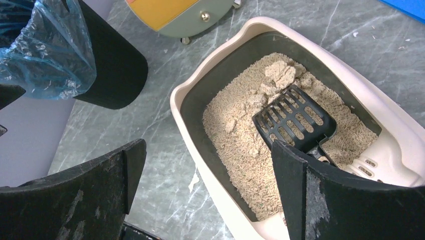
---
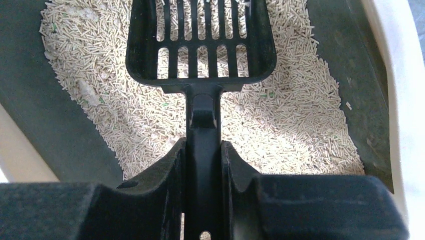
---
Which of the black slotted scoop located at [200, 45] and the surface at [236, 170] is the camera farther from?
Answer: black slotted scoop located at [200, 45]
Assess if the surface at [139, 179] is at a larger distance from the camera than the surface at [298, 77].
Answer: No
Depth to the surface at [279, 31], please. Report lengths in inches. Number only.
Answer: 7.3
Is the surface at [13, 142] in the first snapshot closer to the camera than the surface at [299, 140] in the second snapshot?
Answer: No
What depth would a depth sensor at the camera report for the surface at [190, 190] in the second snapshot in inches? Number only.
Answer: 4.5
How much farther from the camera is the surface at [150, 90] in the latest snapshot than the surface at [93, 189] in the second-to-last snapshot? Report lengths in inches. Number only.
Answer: 4.6
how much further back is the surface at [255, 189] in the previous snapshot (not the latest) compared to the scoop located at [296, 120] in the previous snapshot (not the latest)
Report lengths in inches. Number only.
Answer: 2.3
